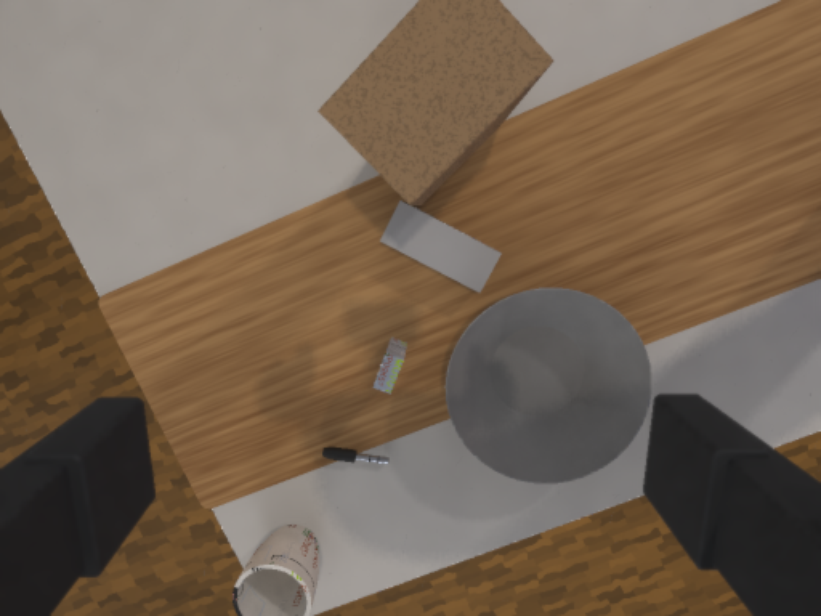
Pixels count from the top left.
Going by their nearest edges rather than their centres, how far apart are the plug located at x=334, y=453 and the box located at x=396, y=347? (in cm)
7 centimeters

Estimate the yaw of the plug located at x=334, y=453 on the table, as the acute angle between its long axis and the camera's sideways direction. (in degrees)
7 degrees

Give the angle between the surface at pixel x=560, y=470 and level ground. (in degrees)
56 degrees

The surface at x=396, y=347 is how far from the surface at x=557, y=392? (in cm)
14 centimeters

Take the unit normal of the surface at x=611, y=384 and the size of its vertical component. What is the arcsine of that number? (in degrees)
41 degrees

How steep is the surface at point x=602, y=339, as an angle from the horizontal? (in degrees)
49 degrees

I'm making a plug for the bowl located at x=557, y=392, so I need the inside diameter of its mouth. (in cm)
16 centimeters

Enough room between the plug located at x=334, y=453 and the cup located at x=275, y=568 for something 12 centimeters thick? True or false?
false

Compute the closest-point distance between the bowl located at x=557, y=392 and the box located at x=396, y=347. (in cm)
3 centimeters

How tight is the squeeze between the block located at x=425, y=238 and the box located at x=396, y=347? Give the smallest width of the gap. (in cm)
7 centimeters

